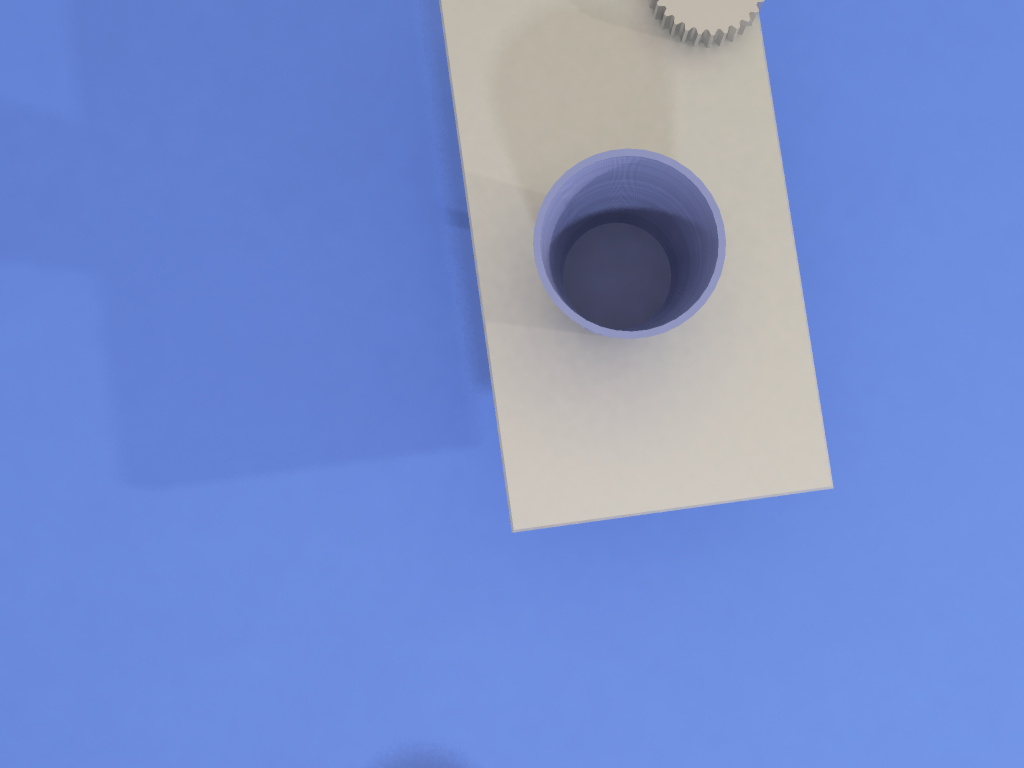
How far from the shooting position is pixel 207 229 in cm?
87.1

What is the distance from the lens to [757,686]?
0.848 m

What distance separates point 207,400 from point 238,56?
0.578ft

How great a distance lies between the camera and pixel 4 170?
87.4cm

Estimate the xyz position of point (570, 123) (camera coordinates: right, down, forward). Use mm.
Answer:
(27, -118, 787)

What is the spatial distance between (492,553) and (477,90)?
227mm

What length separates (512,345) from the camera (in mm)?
776

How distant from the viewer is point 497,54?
79.1 cm

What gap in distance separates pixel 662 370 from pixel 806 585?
0.152 metres

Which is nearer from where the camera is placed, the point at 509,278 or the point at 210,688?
the point at 509,278

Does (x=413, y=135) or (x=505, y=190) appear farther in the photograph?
(x=413, y=135)

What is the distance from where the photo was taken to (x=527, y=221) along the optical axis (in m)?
0.783

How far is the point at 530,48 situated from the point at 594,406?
16.7cm

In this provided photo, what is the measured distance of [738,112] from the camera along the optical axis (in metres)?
0.788

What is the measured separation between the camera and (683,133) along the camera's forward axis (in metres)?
0.787

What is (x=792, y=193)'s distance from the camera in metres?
0.874

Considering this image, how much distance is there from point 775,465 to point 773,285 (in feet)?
0.266

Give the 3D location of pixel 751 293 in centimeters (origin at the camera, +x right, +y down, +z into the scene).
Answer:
(10.8, -4.1, 77.9)

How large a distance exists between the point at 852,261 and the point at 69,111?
403mm

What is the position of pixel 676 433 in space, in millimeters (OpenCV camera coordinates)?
(73, 22, 772)
